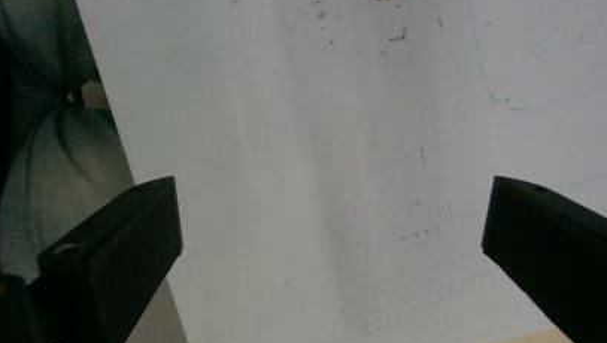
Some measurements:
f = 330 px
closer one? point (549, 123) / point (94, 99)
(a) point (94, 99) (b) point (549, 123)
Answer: b
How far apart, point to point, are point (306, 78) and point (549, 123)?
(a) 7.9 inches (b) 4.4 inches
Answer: a
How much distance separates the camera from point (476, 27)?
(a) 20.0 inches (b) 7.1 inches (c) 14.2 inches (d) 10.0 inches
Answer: d
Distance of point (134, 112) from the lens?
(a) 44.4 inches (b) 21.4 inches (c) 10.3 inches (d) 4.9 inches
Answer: c
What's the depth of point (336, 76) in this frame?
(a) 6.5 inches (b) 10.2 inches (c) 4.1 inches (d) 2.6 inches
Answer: b
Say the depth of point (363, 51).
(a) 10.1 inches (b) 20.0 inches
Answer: a
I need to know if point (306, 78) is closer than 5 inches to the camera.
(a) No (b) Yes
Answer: a
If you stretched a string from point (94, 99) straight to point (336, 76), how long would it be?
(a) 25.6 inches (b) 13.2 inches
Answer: a
